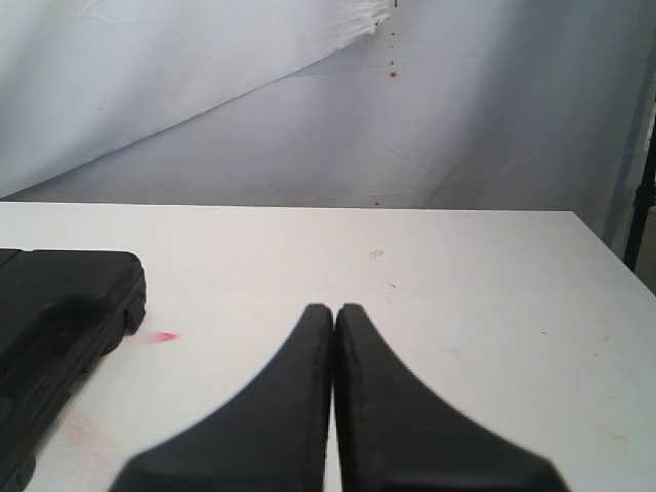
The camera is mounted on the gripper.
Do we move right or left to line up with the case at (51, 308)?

left

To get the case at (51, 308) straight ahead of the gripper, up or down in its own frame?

down

